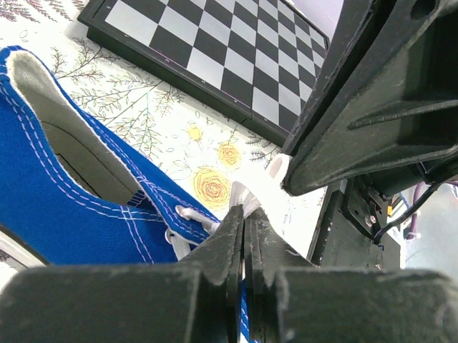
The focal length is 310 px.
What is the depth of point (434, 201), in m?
0.556
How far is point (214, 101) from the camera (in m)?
0.289
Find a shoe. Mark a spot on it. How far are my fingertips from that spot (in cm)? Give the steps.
Where the fingertips would meet: at (248, 213), depth ~ 14.9 cm
Shoe: at (58, 193), depth ~ 13.1 cm
Ahead = object depth - fingertip depth = 13.1 - 14.9 = -1.8 cm
Right of the fingertips ~ -8.1 cm
Down from the fingertips ~ -1.1 cm
Distance = sqrt(ahead**2 + right**2 + down**2) = sqrt((-1.8)**2 + (-8.1)**2 + (-1.1)**2) = 8.4 cm
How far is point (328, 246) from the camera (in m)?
0.309
